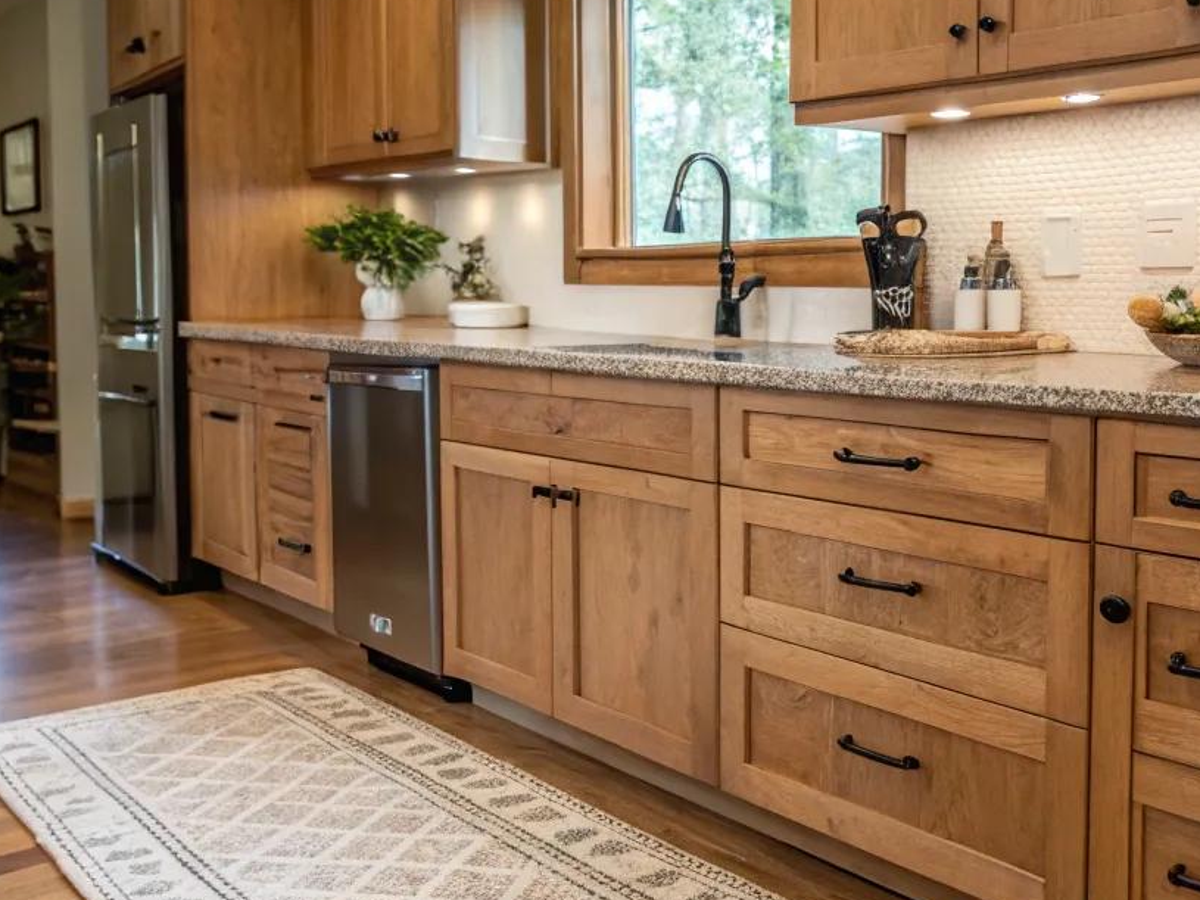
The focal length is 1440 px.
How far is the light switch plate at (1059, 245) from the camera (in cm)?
272.1
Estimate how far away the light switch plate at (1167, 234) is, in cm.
252.5
